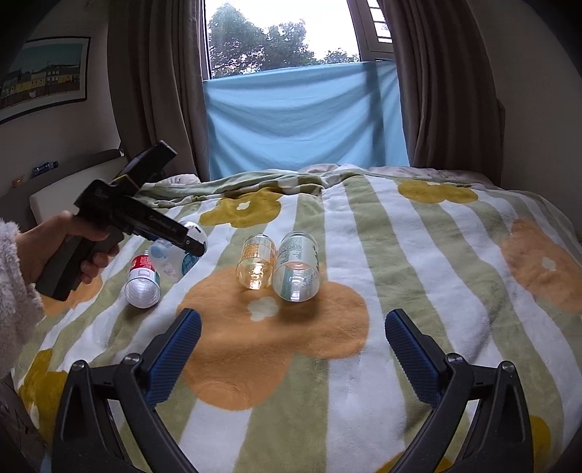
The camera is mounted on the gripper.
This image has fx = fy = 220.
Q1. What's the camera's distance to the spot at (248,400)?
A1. about 175 mm

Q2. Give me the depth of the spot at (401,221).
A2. about 417 mm

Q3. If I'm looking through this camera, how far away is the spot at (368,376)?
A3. about 180 mm

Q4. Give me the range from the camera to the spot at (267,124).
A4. about 1018 mm

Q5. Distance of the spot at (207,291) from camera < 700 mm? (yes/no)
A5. yes

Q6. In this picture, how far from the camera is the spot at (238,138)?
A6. about 1050 mm

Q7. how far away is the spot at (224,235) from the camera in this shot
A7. about 491 mm

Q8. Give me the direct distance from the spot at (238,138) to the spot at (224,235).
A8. about 785 mm

